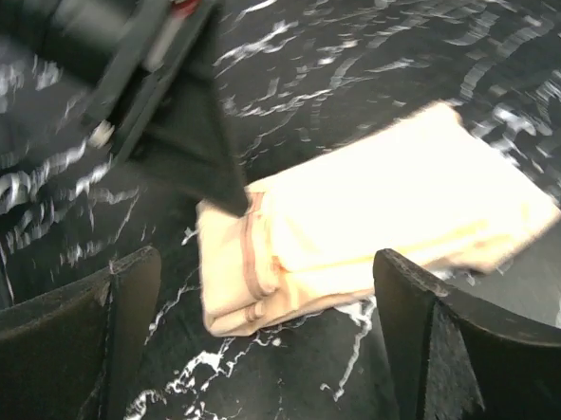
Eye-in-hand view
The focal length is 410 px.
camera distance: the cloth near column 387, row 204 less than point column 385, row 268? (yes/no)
no
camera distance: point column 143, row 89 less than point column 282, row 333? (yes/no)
yes
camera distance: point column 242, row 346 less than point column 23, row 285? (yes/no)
yes
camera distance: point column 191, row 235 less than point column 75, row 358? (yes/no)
no
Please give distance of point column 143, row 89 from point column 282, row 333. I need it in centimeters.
approx. 14.7 centimetres
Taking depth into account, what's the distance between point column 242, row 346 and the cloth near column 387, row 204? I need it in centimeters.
approx. 12.0 centimetres
